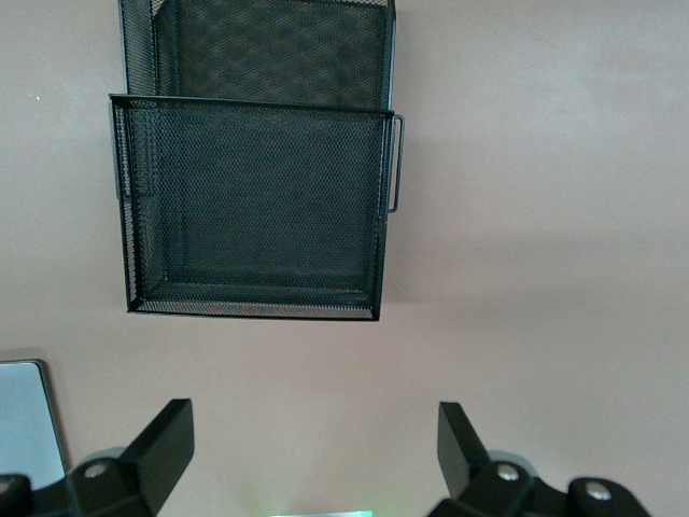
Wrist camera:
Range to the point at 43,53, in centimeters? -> roughly 47.8 centimeters
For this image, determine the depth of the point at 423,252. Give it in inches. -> roughly 21.8 inches
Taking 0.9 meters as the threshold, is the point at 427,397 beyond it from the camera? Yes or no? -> no
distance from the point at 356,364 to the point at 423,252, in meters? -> roughly 0.183 meters
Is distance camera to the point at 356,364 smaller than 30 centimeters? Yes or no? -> no
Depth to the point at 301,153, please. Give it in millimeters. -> roughly 503 millimeters
